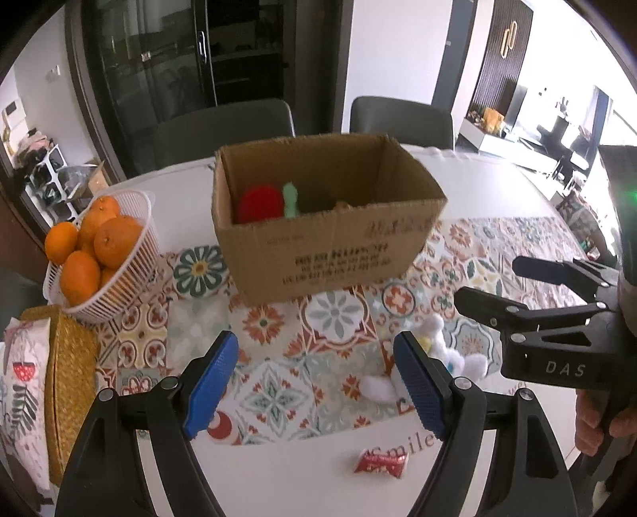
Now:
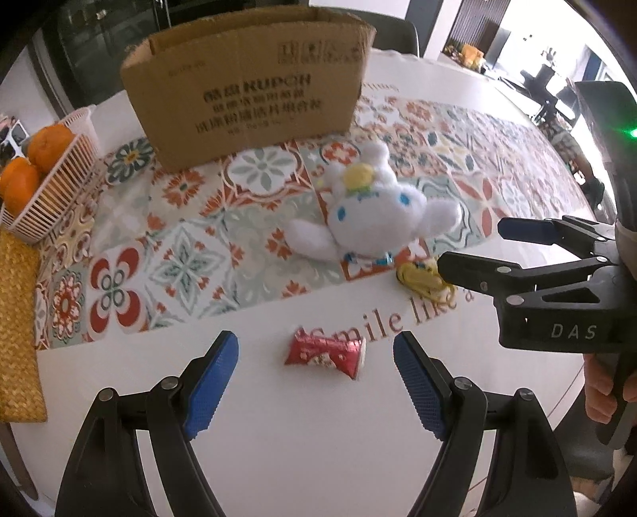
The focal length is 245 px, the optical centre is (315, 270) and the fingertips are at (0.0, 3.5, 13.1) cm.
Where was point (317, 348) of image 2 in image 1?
[378, 463]
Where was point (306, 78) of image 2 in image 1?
[384, 246]
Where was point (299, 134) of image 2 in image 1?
[365, 280]
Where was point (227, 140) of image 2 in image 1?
[306, 288]
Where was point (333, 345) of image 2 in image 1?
[389, 461]
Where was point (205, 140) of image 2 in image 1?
[288, 288]
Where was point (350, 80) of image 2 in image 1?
[417, 243]
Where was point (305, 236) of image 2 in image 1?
[376, 392]
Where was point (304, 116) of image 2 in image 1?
[374, 270]
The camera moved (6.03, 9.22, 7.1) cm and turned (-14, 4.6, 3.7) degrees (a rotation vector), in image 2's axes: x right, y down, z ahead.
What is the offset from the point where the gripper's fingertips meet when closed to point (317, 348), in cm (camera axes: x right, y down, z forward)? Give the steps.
Match in image 1: (378, 463)
Lens distortion: too large to triangulate
Estimated depth ≈ 17.4 cm
Right of the camera ≈ 0.2 cm
Down from the camera ≈ 5.8 cm
Offset = (right, down, depth) − fingertips = (0.2, 5.8, 17.4) − (0.0, 3.5, 13.1) = (0.2, 2.3, 4.3) cm
Is that point where the fingertips would close? no
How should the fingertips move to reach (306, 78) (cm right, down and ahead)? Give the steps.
Match in image 1: (384, 246)
Lens distortion: too large to triangulate
Estimated depth ≈ 18.5 cm
Right of the camera ≈ -0.9 cm
Down from the camera ≈ -18.8 cm
Offset = (right, down, depth) − fingertips = (-0.9, -18.8, 18.5) − (0.0, 3.5, 13.1) = (-0.9, -22.3, 5.4) cm
Is that point where the fingertips would close? no
